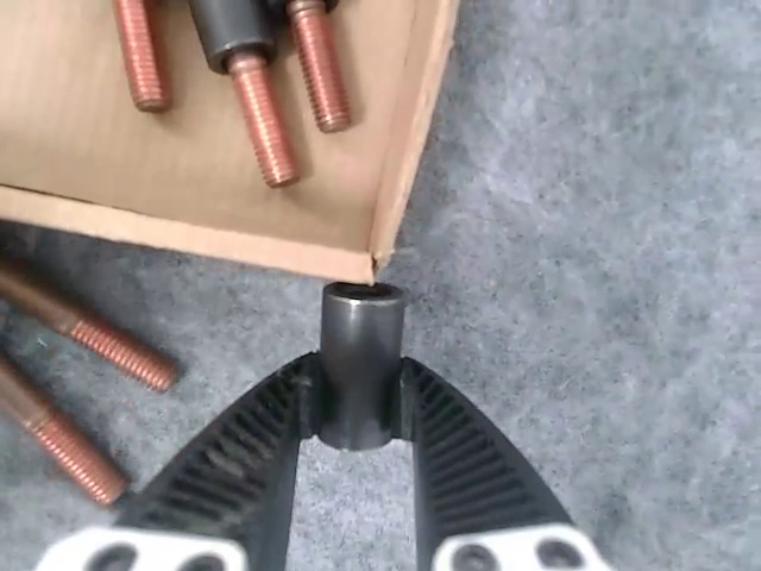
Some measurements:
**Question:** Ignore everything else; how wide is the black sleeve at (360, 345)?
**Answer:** 1.7 cm.

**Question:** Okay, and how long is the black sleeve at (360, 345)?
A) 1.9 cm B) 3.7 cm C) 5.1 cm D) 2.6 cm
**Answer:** B)

